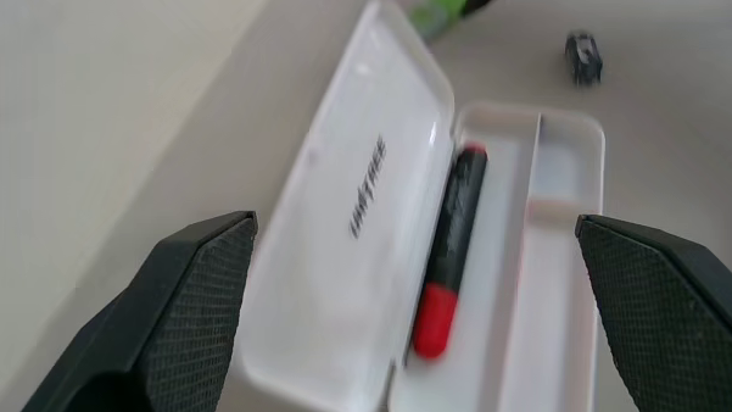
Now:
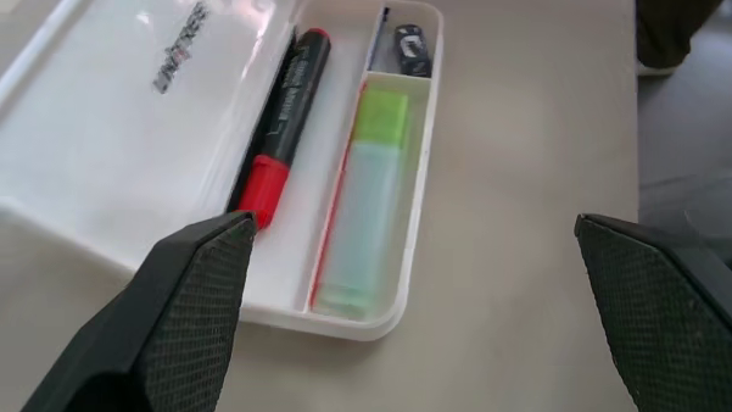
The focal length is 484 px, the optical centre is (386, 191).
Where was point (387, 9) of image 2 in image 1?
[544, 120]
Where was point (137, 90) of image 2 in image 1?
[336, 240]
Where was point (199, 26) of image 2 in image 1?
[380, 159]
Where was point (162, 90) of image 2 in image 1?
[355, 233]
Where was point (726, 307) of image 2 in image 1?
on the gripper
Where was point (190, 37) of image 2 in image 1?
[374, 172]
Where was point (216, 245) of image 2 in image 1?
on the gripper
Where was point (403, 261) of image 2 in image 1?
[582, 410]
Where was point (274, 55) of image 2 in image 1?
[437, 174]
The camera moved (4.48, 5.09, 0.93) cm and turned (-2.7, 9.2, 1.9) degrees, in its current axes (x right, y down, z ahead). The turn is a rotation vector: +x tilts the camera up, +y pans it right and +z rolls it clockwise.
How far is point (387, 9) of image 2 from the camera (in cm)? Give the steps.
In image 1: (544, 120)
Lens distortion: small
Corrected for the turn = (544, 120) rotated by (2.7, -9.2, -1.9) degrees = (460, 96)
Parallax in y = 96 - 9 = 87 px
Pixels from centre = 96 - 191 = -95 px
Depth = (focal length * move down - pixels from centre * move ahead) / parallax = (484 * 5.09 - (-95) * 0.93) / 87 = (2463.56 - (-88.35)) / 87 = 2551.91 / 87 = 29.3 cm
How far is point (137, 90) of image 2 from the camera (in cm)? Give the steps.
In image 1: (336, 240)
Lens distortion: small
Corrected for the turn = (336, 240) rotated by (2.7, -9.2, -1.9) degrees = (257, 221)
Parallax in y = 221 - 90 = 131 px
Pixels from centre = 221 - 191 = 30 px
Depth = (focal length * move down - pixels from centre * move ahead) / parallax = (484 * 5.09 - 30 * 0.93) / 131 = (2463.56 - 27.9) / 131 = 2435.66 / 131 = 18.6 cm
